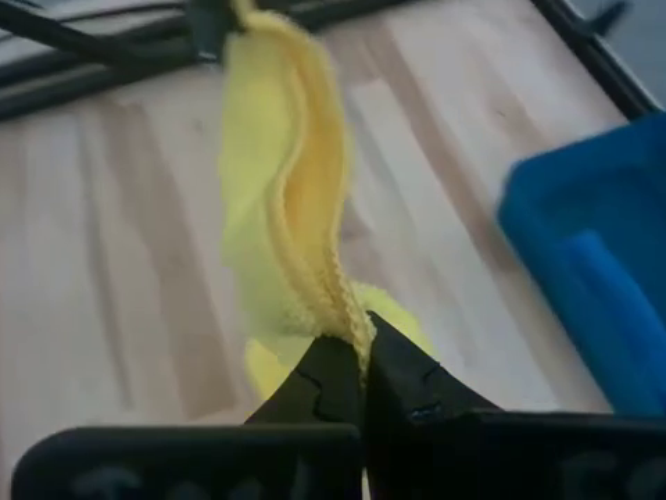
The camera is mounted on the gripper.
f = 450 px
### How far does the camera sit from the yellow towel at (333,318)? A rough figure will do.
10 centimetres.

### I need the depth offset of the spot at (143,102) relative to the spot at (491,457), please. A rough figure will do.
49 centimetres.

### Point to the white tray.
No white tray in view, so I can't say.

